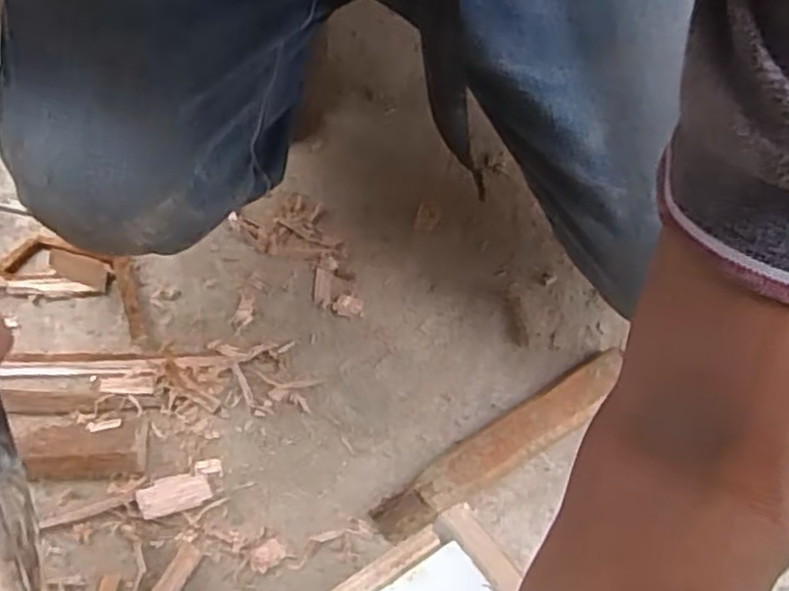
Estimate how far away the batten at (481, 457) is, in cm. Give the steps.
Endpoints: (376, 528), (621, 365)
Real span ≈ 21.9 cm
Span in the image = √((621 − 376)² + (528 − 365)²) = 294 px
Focal length ≈ 730 px
Distance from the camera = focal length × real span / span in the image = 730 × 21.9 / 294 = 54.4 cm
